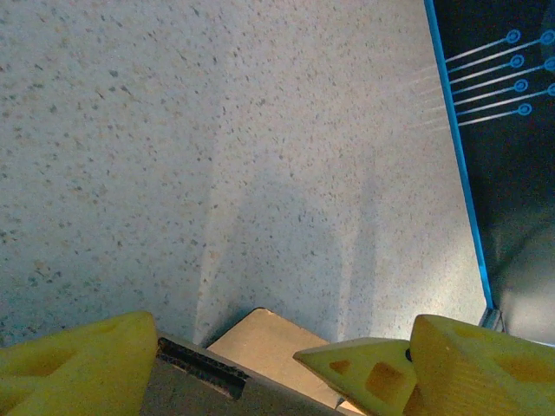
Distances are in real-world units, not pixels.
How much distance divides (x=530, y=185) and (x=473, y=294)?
203mm

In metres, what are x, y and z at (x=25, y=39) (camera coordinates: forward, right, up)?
(0.157, -0.118, 0.079)

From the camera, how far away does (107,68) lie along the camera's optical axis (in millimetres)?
181

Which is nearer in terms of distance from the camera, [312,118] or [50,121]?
[50,121]

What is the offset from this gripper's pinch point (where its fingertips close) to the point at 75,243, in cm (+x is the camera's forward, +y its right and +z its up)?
(7.2, -10.1, 1.7)

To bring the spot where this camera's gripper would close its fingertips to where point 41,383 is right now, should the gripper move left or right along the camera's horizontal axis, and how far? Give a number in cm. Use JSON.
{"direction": "left", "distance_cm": 4.2}

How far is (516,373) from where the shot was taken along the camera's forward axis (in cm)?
6.9

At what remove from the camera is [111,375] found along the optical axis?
72 mm

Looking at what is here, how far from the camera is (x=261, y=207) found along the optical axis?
25.0 centimetres

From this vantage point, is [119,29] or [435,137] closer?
[119,29]

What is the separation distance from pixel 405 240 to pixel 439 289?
4.56 inches

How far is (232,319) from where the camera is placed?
0.225 meters

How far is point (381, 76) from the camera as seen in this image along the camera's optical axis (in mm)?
394

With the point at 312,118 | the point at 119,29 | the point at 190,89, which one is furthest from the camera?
the point at 312,118

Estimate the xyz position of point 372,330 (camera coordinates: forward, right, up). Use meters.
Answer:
(0.339, 0.096, -0.124)

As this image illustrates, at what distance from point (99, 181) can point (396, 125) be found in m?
0.347

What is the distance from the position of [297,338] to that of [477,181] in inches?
20.28

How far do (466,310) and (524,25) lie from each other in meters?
0.438

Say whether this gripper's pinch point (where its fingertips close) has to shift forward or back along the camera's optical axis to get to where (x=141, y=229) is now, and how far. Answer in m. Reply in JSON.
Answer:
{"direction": "forward", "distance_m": 0.095}

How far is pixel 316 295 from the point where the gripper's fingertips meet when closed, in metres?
0.199

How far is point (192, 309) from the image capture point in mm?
206

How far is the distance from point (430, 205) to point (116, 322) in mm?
456

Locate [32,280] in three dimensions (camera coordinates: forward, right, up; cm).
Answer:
(15.2, -11.1, -3.3)

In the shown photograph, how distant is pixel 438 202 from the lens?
19.00 inches

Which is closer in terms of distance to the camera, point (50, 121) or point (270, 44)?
point (50, 121)

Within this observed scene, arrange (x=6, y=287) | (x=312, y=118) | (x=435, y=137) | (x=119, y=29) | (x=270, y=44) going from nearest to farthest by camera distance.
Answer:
(x=6, y=287), (x=119, y=29), (x=270, y=44), (x=312, y=118), (x=435, y=137)

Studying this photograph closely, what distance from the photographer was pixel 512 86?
0.524m
